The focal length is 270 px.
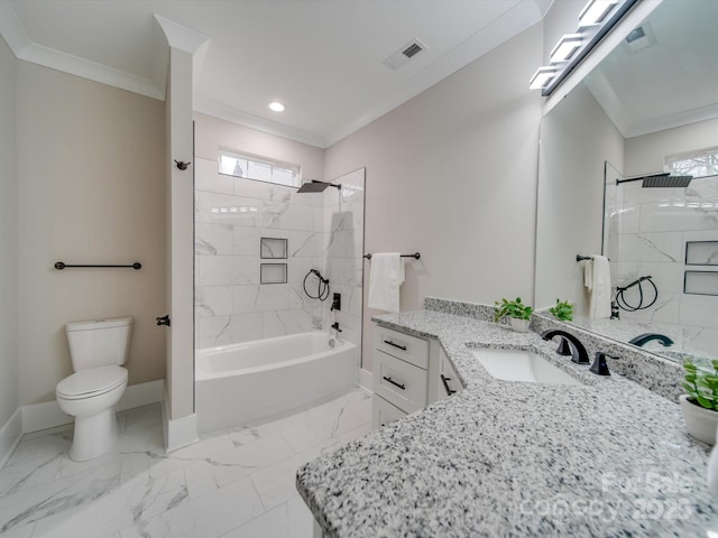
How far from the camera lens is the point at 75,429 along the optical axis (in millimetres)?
1672

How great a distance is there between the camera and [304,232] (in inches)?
127

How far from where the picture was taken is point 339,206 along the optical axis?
312 cm

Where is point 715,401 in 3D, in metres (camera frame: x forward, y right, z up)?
(0.61, 0.80, -0.30)

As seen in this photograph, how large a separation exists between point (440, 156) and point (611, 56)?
107 cm

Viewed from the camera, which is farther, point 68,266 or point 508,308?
point 68,266

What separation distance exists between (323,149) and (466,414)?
10.9 feet

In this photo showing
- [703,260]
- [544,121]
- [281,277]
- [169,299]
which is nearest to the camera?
[703,260]

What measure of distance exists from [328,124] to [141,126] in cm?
167

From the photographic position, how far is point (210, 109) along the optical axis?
2.56 metres

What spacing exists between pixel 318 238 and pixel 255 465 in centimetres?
232

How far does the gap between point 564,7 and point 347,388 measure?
306cm

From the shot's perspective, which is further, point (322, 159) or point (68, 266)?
point (322, 159)

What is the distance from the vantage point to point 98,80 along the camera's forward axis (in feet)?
6.84

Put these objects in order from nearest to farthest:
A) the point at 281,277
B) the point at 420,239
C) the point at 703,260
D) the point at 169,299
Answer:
the point at 703,260 < the point at 169,299 < the point at 420,239 < the point at 281,277

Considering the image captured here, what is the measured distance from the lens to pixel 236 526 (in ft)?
4.23

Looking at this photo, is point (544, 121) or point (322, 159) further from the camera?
point (322, 159)

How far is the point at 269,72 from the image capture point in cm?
211

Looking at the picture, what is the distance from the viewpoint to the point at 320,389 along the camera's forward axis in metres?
2.45

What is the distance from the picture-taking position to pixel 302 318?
10.6ft

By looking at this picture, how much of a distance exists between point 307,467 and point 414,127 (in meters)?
2.42

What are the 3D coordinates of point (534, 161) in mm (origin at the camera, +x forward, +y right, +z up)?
(1602, 1038, 634)

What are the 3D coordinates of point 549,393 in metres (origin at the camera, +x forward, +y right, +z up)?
(0.81, 0.57, -0.37)
